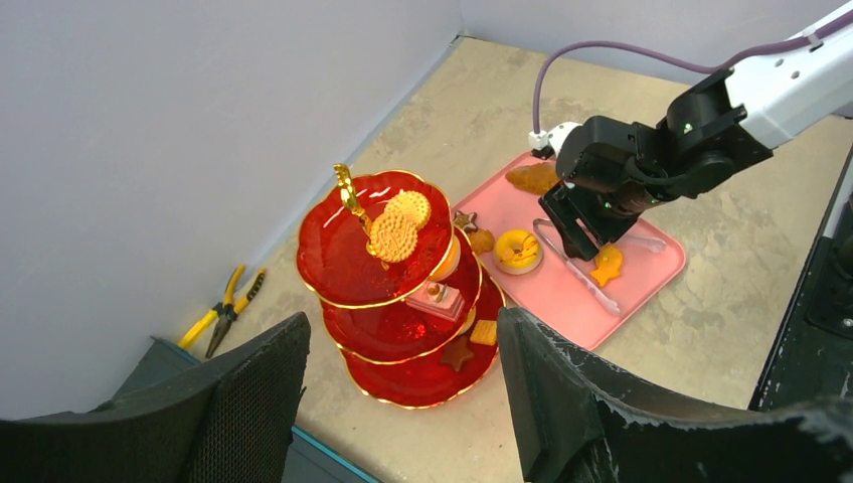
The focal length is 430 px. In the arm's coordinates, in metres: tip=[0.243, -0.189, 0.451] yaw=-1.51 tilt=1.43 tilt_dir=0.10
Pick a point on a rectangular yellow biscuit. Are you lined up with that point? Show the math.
Rectangular yellow biscuit: pixel (484, 336)
Where the gripper would land, going straight down: (515, 471)
Gap right in the picture ≈ -0.022 m
Gap up in the picture ≈ 0.158 m
Picture right, in the arm's axes = (cos(yaw), sin(yaw)) = (cos(-1.51), sin(-1.51)) = (0.061, -0.998)
Picture up, in the arm's axes = (-sin(yaw), cos(yaw)) = (0.998, 0.061)
Move = gap right × picture right + gap up × picture up = -0.022 × (0.061, -0.998) + 0.158 × (0.998, 0.061) = (0.156, 0.032) m
Goal = tip + move = (0.243, -0.189) + (0.156, 0.032) = (0.399, -0.157) m
Length of the move = √(0.156² + 0.032²) = 0.159 m
Lined up (within 0.02 m)? 0.159 ≥ 0.02, so no
